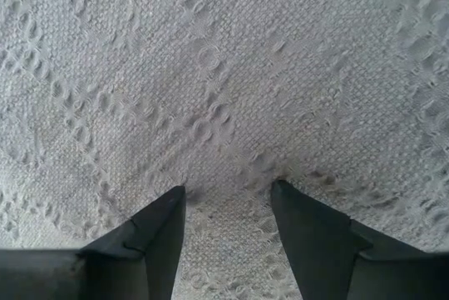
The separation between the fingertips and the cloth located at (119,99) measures 2.3 in.
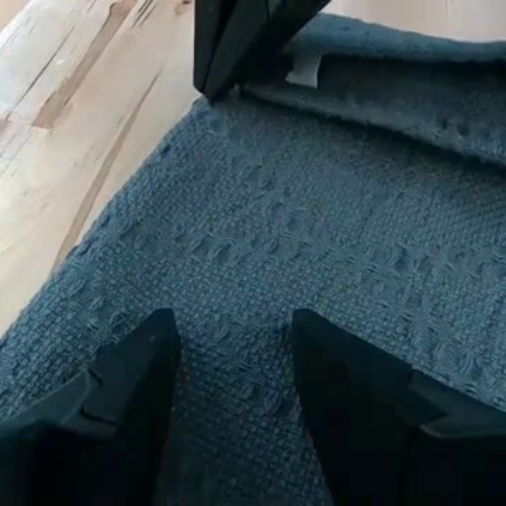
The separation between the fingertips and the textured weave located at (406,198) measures 2.5 in.
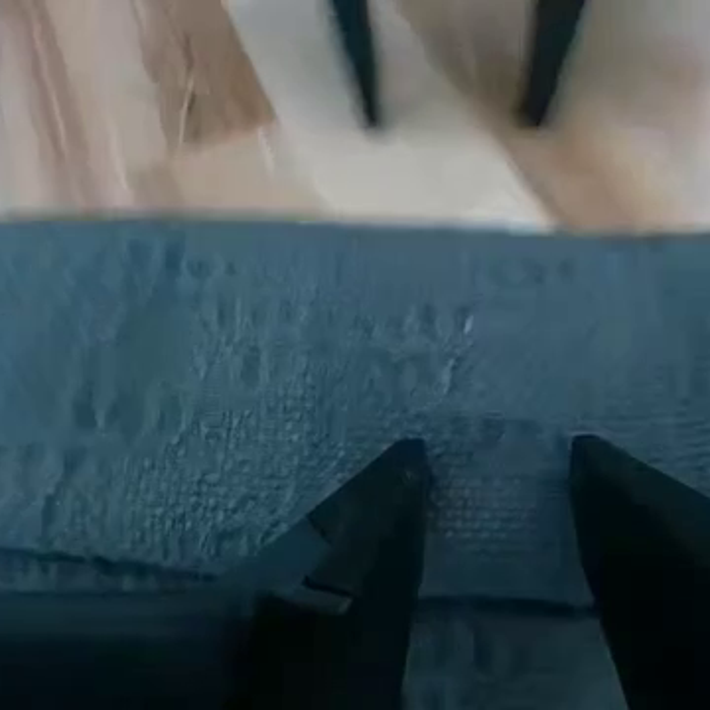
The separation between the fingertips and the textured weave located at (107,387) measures 2.9 in.
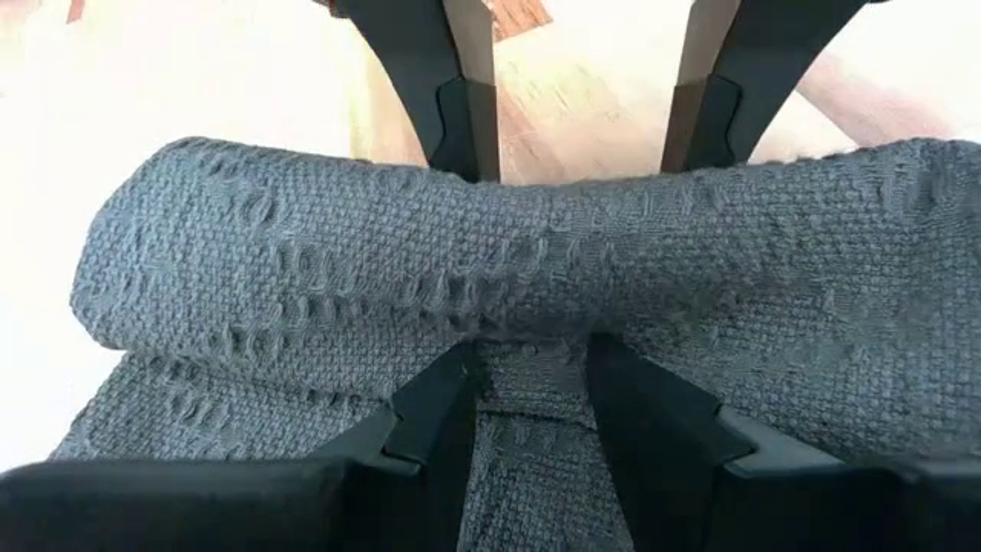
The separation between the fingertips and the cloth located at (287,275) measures 2.5 in.
